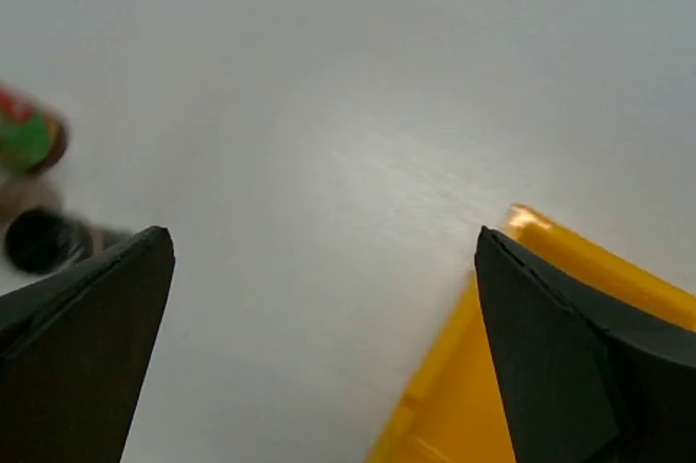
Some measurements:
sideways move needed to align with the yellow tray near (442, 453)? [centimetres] right: 6.6 cm
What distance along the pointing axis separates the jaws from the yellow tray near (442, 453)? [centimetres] around 0.8 cm
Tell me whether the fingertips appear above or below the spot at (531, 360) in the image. above
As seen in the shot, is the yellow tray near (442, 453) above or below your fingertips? below
